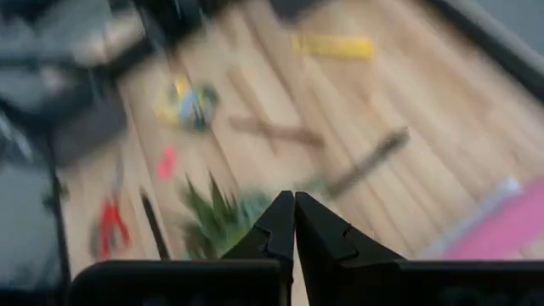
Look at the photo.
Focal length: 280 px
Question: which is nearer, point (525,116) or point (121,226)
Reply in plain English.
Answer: That's point (525,116).

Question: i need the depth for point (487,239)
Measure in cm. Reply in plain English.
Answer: Approximately 30.8cm.

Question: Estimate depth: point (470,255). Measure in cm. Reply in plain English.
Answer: The camera is 30.8cm from point (470,255).

